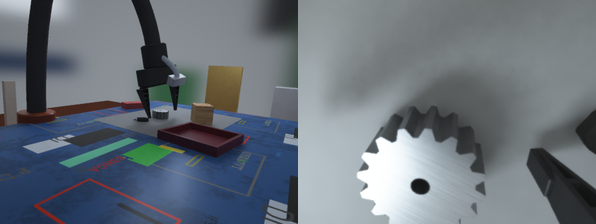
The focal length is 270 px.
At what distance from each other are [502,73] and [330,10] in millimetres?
72

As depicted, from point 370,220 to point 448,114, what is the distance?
2.91 inches

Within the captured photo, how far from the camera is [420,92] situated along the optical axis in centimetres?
11.1

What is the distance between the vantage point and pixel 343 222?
0.141 meters

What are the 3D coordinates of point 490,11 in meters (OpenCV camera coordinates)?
(0.016, -0.036, 0.098)

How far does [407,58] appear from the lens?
0.347 ft

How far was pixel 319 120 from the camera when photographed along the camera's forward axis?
4.66 inches

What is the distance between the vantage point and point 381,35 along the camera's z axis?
4.04 inches

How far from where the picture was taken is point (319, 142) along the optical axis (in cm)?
12.3

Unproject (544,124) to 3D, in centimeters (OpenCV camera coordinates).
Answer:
(4.0, 0.5, 11.4)

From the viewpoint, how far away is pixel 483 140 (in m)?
0.118

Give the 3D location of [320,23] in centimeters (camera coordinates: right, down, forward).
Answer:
(-5.1, -3.6, 10.2)

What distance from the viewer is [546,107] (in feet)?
0.364

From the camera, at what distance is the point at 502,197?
128 mm
